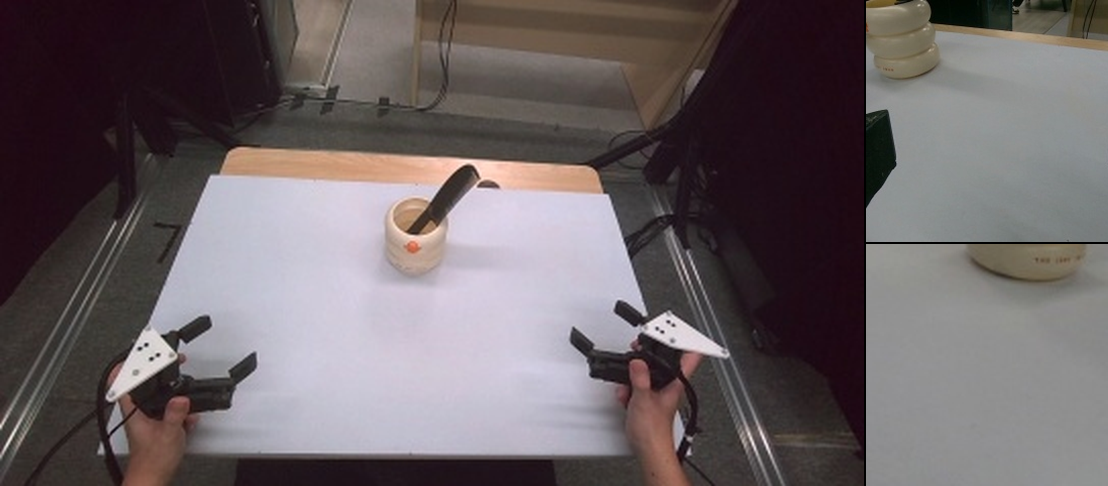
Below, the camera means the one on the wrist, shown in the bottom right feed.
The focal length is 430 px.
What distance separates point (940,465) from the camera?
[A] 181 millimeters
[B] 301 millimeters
A
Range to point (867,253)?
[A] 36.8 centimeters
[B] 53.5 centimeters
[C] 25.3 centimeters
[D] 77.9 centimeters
A
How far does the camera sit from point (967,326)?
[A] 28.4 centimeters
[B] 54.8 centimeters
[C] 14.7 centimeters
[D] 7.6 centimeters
A
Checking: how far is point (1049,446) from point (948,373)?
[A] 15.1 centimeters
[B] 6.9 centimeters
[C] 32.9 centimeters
B
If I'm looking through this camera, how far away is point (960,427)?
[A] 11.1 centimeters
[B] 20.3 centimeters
B
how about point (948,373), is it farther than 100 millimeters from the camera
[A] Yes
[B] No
A
